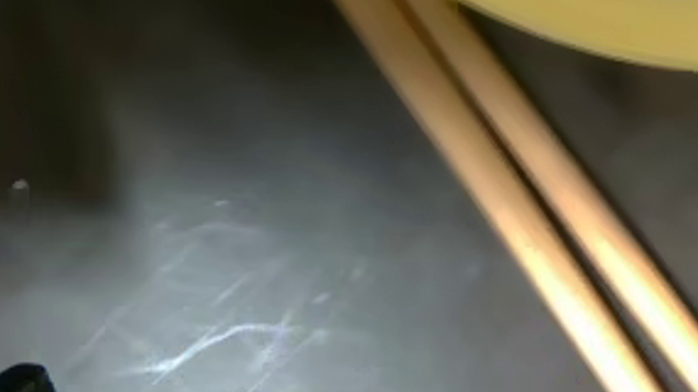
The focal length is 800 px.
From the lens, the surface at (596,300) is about 137 mm away.
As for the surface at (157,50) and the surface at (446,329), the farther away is the surface at (446,329).
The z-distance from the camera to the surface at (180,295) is 132 mm.
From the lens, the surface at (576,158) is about 131 mm away.
